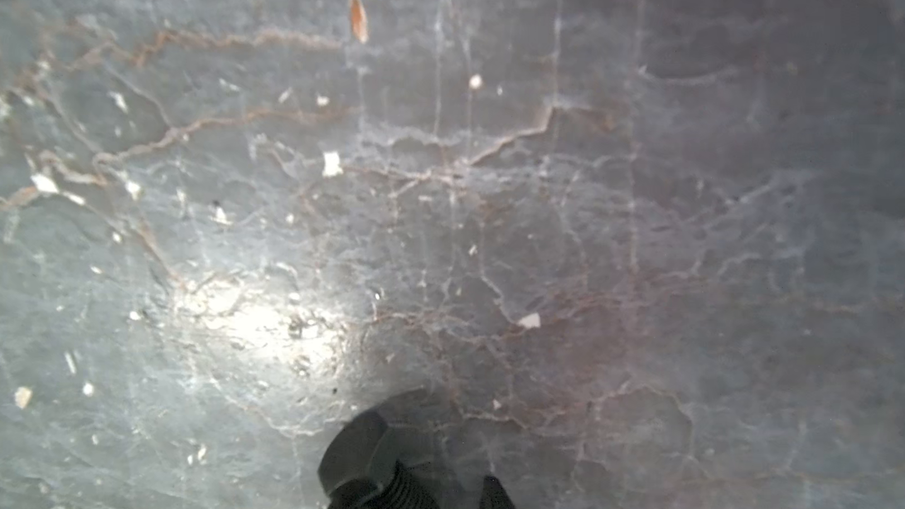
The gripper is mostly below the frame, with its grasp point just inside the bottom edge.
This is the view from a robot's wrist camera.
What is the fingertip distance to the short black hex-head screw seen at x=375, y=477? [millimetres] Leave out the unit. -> 19
